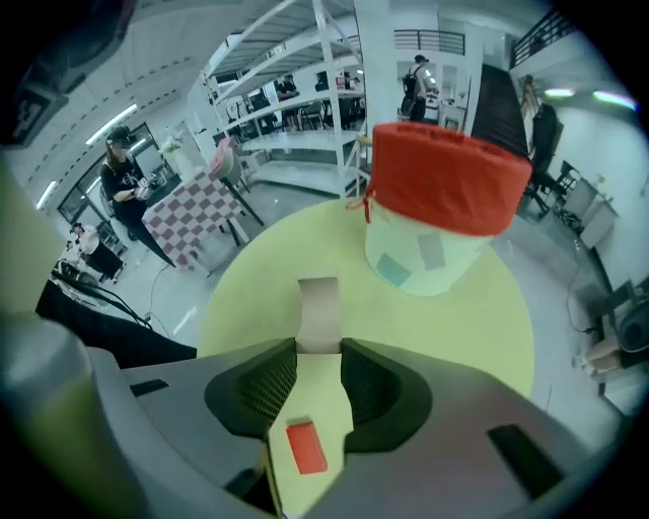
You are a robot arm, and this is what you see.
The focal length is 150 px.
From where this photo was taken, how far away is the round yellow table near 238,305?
Estimated at 225mm.
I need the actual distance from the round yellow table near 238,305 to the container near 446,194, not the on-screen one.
About 289mm apart.
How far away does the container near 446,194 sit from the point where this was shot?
Its depth is about 88mm.
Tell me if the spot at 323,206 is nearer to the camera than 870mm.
yes
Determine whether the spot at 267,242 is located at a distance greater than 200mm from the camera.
yes
